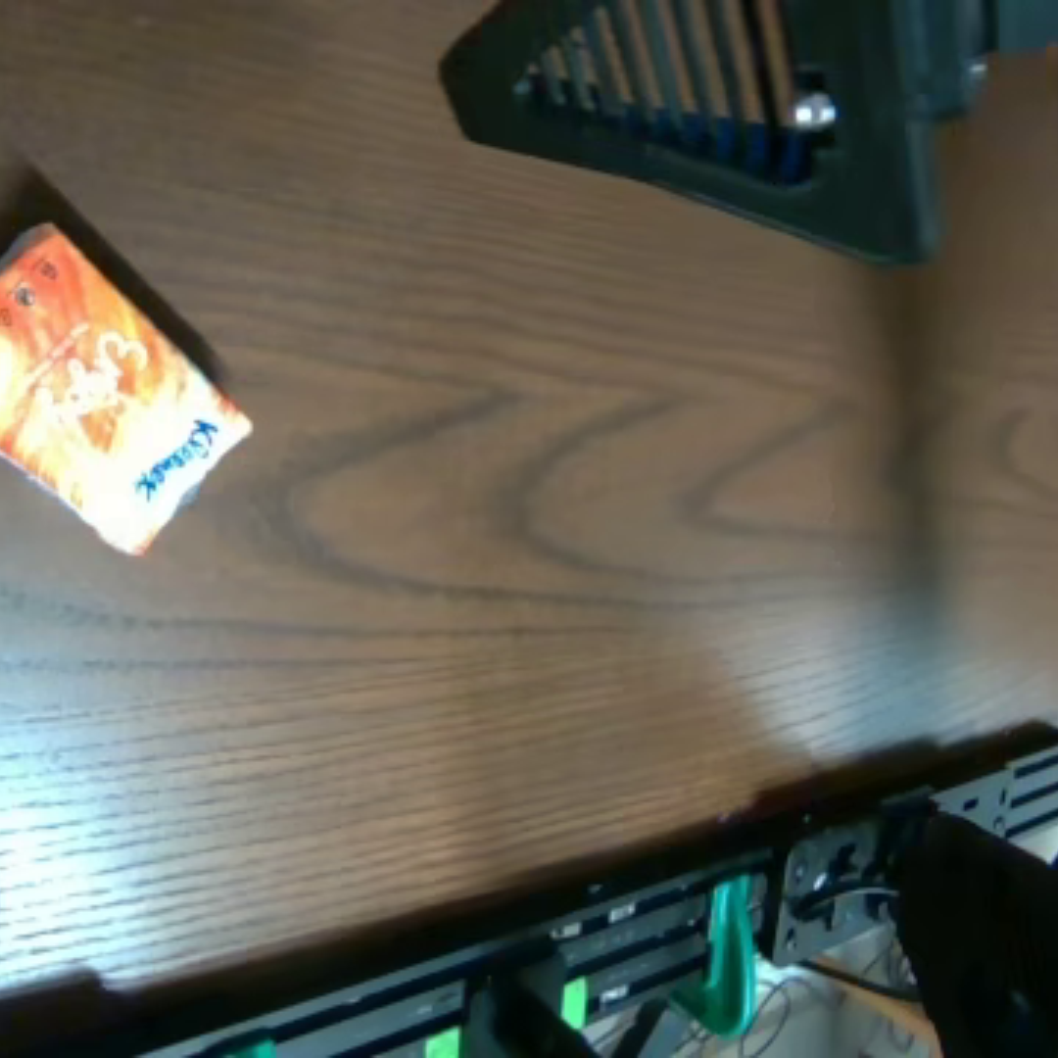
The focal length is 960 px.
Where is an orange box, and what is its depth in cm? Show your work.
Position in the image: (45, 365)
Edge pixels: (15, 463), (147, 321)
Span in the image = √((147 − 15)² + (463 − 321)²) = 194 px
Physical span ≈ 4.8 cm
Distance from the camera = focal length × physical span / span in the image = 960 × 4.8 / 194 = 23.8 cm
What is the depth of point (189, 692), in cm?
30.5
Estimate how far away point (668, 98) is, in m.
0.142
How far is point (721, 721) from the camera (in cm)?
44.7
